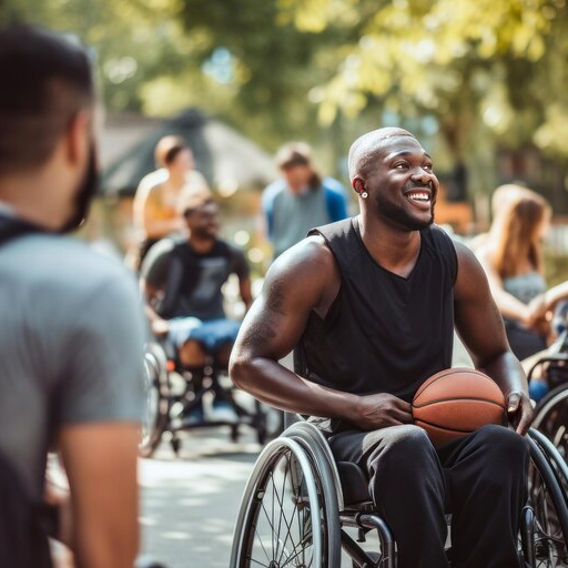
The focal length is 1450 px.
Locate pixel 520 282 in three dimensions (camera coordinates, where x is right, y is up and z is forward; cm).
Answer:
(142, 1, 874)

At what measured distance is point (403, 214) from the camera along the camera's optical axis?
15.3ft

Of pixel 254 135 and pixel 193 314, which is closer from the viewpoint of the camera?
pixel 193 314

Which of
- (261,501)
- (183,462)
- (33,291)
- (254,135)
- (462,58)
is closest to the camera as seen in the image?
(33,291)

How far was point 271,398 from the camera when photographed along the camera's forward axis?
451 centimetres

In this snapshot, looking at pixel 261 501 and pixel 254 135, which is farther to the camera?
pixel 254 135

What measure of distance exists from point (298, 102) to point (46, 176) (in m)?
34.2

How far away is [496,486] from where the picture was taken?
4036 millimetres

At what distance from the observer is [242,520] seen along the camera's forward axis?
445cm

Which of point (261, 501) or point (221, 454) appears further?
point (221, 454)

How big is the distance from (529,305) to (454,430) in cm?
418

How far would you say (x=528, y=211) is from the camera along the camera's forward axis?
8594 millimetres

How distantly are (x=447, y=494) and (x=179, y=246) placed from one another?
607 centimetres

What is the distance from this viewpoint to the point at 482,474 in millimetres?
4068

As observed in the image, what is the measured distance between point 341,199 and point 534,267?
92.7 inches

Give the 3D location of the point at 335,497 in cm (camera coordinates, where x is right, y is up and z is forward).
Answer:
(14, -59, 401)

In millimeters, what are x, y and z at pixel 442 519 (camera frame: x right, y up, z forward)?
(434, -647, 3993)

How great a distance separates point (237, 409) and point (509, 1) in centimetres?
569

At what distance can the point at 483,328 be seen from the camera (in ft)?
15.8

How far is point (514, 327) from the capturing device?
27.2 feet

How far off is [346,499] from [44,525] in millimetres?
2179

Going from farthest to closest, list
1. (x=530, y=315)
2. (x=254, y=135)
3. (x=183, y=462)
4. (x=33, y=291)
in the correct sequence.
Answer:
(x=254, y=135), (x=183, y=462), (x=530, y=315), (x=33, y=291)

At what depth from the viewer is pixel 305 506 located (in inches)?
176
